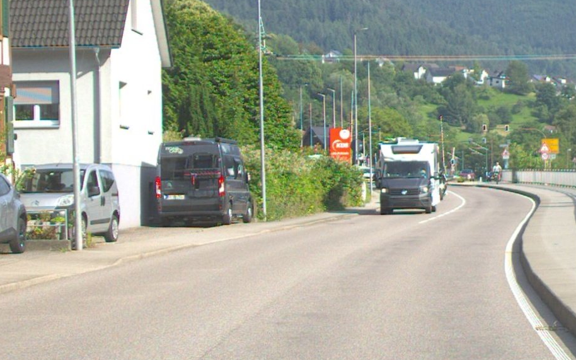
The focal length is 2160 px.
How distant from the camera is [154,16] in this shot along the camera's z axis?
63.5 m

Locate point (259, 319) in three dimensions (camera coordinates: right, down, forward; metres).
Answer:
(-0.31, 1.51, 23.44)

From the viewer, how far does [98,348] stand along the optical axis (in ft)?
64.2

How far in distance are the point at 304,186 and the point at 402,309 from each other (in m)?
48.9

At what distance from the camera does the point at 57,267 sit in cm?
3564

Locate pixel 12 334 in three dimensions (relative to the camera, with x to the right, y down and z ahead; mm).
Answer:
(-2688, 1499, 21198)

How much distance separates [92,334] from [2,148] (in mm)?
22898

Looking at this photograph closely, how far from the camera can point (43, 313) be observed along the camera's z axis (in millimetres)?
24605

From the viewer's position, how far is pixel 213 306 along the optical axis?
85.2ft

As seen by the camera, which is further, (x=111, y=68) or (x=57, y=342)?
(x=111, y=68)

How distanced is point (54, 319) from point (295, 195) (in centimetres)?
4939

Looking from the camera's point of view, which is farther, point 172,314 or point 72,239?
point 72,239

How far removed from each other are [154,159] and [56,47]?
5.42 m

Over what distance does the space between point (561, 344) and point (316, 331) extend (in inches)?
110

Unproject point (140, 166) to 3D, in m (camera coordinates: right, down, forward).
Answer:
(-4.06, -0.37, 59.65)

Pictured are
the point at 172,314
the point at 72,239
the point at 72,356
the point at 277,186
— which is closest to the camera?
the point at 72,356

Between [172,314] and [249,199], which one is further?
[249,199]

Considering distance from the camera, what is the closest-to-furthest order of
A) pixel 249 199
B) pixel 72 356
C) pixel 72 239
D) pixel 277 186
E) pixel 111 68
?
1. pixel 72 356
2. pixel 72 239
3. pixel 111 68
4. pixel 249 199
5. pixel 277 186

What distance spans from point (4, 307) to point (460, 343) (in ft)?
25.2

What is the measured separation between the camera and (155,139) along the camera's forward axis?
62106 millimetres

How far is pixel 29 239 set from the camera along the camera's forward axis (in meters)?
40.1

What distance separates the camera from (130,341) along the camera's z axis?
2031cm

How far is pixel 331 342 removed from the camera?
2020 cm
